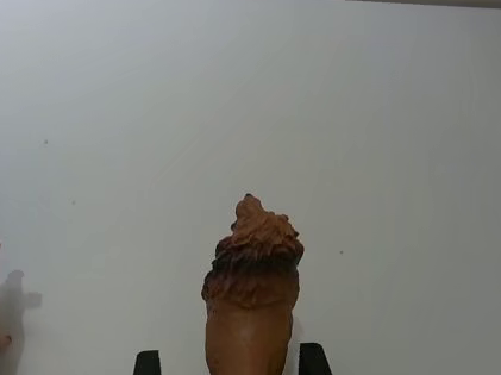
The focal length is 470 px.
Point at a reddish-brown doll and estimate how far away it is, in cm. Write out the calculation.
Location: (249, 317)
Edge pixels: (207, 322), (291, 337)
Span in the image = sqrt((291 - 207)**2 + (337 - 322)**2) = 85 px
Real span ~ 3.2 cm
Distance = focal length * real span / span in the image = 470 * 3.2 / 85 = 17.7 cm
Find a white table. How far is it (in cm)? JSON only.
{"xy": [457, 173], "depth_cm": 28.0}
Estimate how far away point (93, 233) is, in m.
0.25
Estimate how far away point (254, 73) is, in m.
0.34
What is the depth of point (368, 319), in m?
0.22
